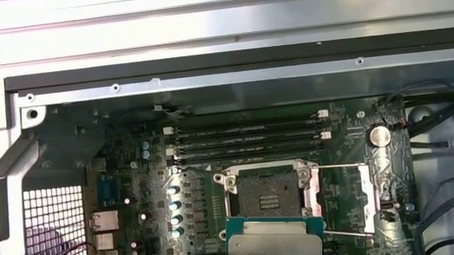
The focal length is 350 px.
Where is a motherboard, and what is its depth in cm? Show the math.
Position in the image: (174, 173)
Opposite edges: (91, 220), (415, 199)
Apparent span = √((415 − 91)² + (220 − 199)²) = 325 px
True span ≈ 30.2 cm
Depth = focal length × true span ÷ apparent span = 350 × 30.2 ÷ 325 = 32.5 cm
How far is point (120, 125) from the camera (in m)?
0.336
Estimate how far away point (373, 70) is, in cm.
19.8
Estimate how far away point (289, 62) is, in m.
0.193
